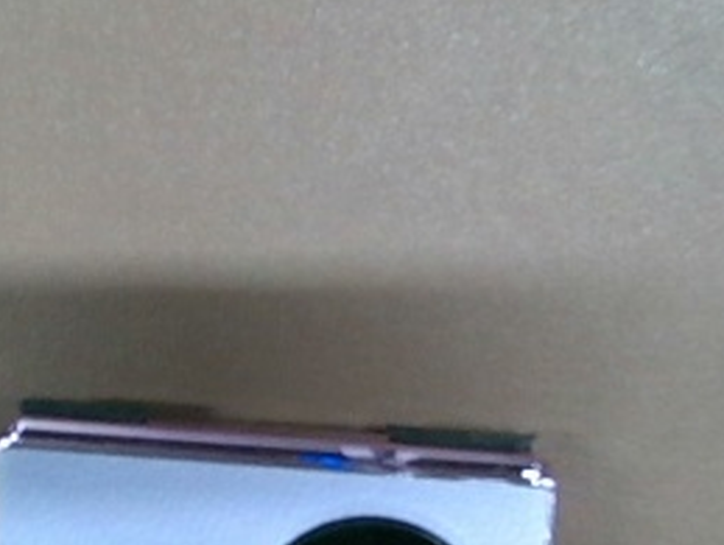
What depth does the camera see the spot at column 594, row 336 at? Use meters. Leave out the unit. 0.152
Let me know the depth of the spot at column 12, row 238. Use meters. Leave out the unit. 0.153
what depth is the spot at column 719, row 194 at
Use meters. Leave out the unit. 0.150
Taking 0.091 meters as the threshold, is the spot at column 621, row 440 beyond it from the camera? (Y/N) Y
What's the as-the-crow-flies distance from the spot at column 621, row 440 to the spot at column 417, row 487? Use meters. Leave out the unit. 0.034
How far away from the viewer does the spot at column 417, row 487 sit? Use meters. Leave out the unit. 0.136
